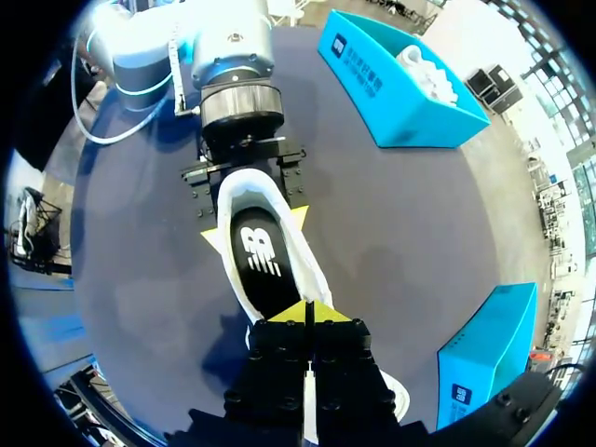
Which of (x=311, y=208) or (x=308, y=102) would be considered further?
(x=308, y=102)

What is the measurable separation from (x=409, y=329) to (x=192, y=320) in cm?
32.4

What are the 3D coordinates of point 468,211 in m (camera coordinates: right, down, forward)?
(0.374, -0.040, 0.353)

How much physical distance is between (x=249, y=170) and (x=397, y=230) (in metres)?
0.244

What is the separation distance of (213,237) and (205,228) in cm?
1.3

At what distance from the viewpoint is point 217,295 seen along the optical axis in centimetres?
21.6

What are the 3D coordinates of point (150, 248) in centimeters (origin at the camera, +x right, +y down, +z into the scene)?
(-22.3, 2.7, 20.4)

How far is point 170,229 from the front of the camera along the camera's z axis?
0.217 meters

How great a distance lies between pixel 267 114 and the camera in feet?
0.385

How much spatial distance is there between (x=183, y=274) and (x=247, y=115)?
0.678 ft

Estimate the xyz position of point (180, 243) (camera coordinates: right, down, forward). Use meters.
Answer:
(-0.173, 0.019, 0.217)

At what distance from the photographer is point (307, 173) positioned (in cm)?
27.6

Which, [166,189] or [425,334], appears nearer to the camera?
[166,189]

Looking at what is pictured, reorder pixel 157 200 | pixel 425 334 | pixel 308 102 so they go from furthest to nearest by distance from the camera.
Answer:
pixel 308 102 > pixel 425 334 > pixel 157 200

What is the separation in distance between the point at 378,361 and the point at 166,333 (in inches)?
12.38

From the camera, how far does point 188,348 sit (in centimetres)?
18.8

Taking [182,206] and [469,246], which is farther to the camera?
[469,246]

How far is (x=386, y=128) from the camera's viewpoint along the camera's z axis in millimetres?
285

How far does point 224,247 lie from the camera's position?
0.158m

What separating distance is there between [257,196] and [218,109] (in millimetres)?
87

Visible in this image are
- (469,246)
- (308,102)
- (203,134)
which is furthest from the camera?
(469,246)

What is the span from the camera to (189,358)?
18.5cm

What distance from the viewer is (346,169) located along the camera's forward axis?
0.960 ft
